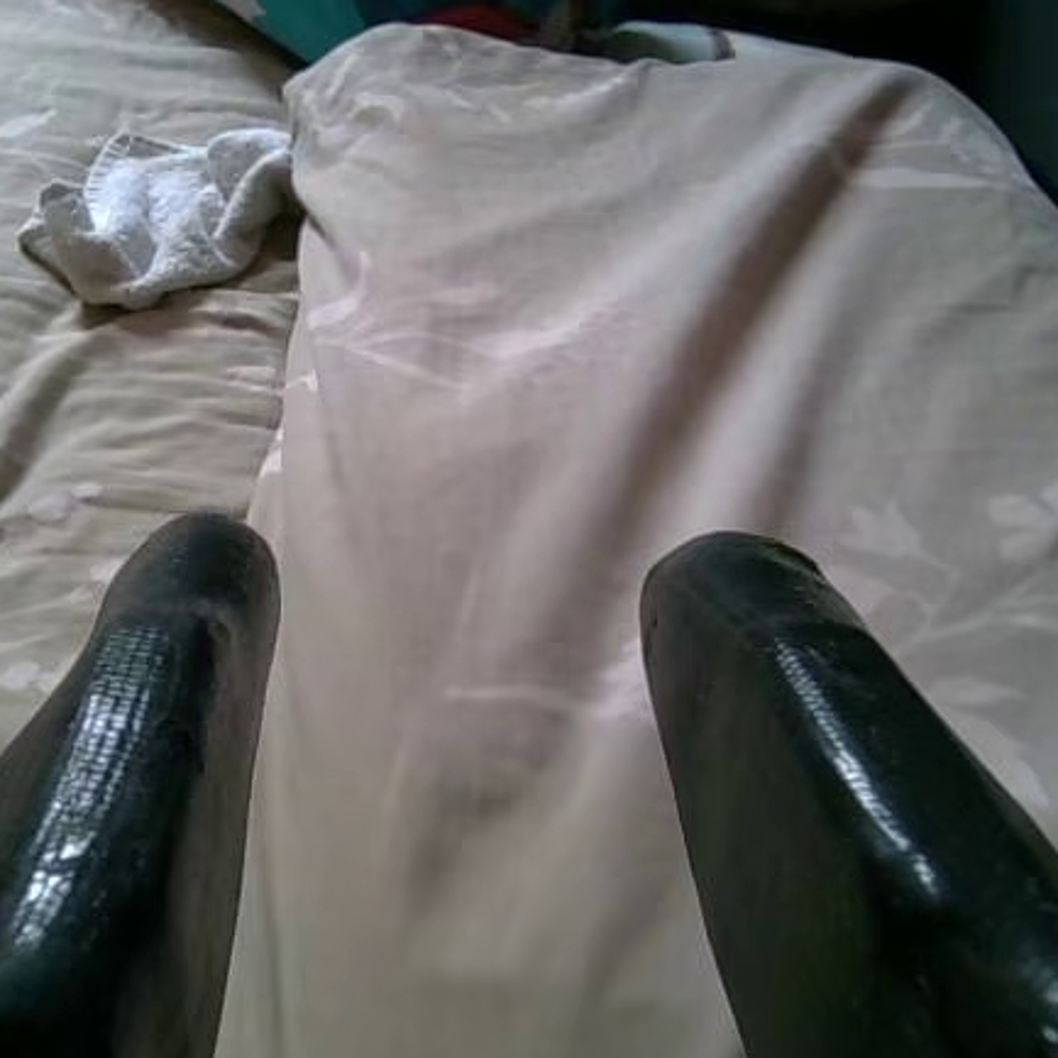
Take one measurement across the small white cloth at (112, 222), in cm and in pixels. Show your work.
Physical size ≈ 14.8 cm
Endpoints: (24, 226), (276, 216)
Apparent size = √((276 − 24)² + (226 − 216)²) = 252 px
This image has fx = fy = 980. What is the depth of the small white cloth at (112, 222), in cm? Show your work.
Depth = focal length × physical size / apparent size = 980 × 14.8 / 252 = 57.6 cm
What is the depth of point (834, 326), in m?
0.392
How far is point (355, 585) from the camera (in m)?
0.306
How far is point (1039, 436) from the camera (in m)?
0.345
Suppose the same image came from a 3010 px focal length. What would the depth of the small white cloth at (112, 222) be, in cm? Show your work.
Depth = focal length × physical size / apparent size = 3010 × 14.8 / 252 = 176.8 cm
